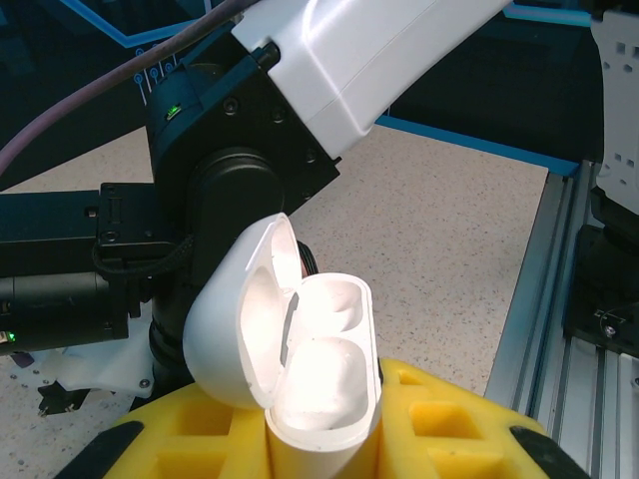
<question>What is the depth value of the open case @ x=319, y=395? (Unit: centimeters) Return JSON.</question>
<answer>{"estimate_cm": 7.4}</answer>
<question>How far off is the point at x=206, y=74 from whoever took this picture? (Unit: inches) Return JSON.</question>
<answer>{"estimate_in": 6.1}</answer>
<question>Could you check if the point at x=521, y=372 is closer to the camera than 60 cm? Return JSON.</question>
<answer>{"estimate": true}</answer>
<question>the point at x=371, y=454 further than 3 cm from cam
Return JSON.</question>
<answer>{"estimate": true}</answer>
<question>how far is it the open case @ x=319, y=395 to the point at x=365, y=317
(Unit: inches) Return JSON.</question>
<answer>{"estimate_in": 0.9}</answer>
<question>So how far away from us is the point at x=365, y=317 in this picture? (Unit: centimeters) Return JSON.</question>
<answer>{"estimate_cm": 9.2}</answer>
